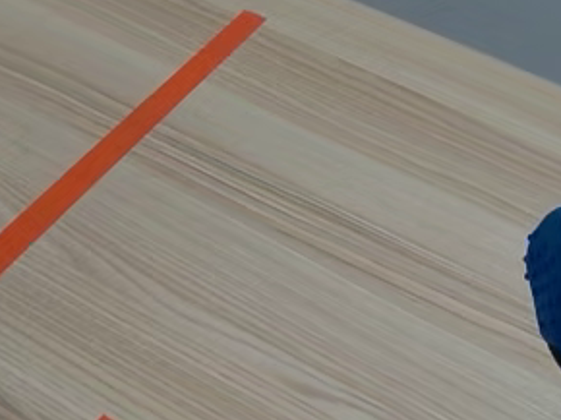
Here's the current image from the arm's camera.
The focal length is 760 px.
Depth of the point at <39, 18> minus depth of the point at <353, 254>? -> 10.5 centimetres
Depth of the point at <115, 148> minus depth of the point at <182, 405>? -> 10.2 centimetres
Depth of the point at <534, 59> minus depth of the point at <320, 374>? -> 90.2 centimetres
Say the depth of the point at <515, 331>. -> 42.1 centimetres
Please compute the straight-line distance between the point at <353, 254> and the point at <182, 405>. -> 13.3 centimetres
